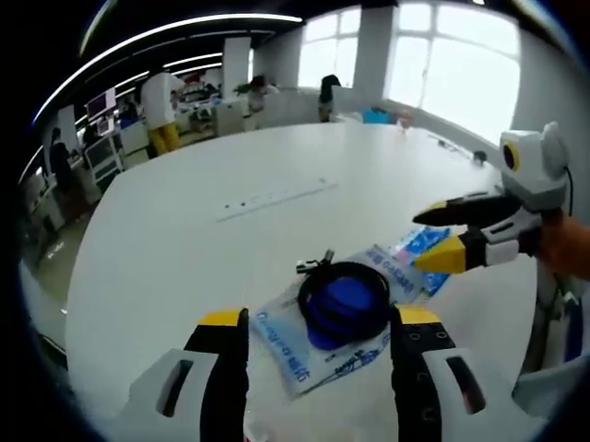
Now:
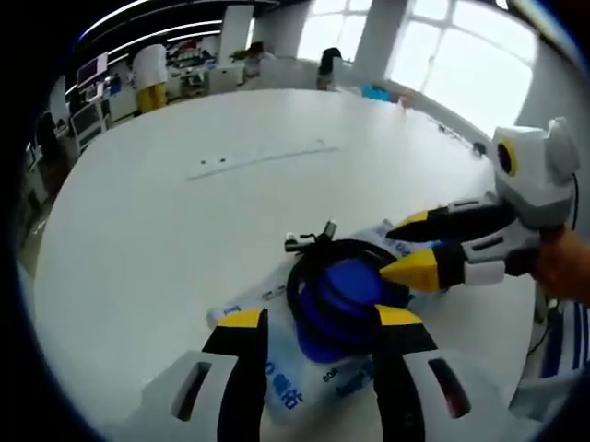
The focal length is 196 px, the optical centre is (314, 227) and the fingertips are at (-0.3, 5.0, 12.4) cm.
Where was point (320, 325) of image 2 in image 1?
[322, 322]
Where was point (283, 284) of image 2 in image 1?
[296, 296]
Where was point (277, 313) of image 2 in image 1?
[292, 316]
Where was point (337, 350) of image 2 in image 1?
[336, 340]
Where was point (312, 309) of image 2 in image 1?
[317, 313]
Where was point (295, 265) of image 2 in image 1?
[304, 283]
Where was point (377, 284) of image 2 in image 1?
[366, 293]
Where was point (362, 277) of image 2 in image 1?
[357, 290]
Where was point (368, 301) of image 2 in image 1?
[362, 307]
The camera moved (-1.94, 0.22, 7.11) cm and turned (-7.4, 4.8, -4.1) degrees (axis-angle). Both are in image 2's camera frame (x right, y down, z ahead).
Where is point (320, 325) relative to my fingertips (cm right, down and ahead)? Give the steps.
Same point in image 1: (322, 322)
Lens distortion: small
Corrected for the turn = (322, 322) rotated by (7.4, -4.8, 4.1) degrees = (300, 292)
Disparity in y = 292 − 325 = -33 px
Pixels from centre = 292 − 227 = 65 px
Depth = (focal length × move down − pixels from centre × move ahead) ÷ disparity = (196 × 0.22 − 65 × 7.11) ÷ (-33) = (43.12 − 462.15) ÷ (-33) = -419.03 ÷ (-33) = 12.7 cm
Right of the camera ≈ 0.4 cm
Down from the camera ≈ 7.0 cm
From the fingertips = (right, down, depth) − fingertips = (0.4, 7.0, 12.7) − (-0.3, 5.0, 12.4) = (0.7, 2.0, 0.3) cm
Between the fingers? no
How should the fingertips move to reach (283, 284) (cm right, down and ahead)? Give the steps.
Same point in image 1: (296, 296)
Lens distortion: too large to triangulate
Estimated depth ≈ 16.1 cm
Right of the camera ≈ -2.6 cm
Down from the camera ≈ 4.9 cm
From the fingertips = (right, down, depth) − fingertips = (-2.6, 4.9, 16.1) − (-0.3, 5.0, 12.4) = (-2.3, -0.1, 3.7) cm
Between the fingers? no
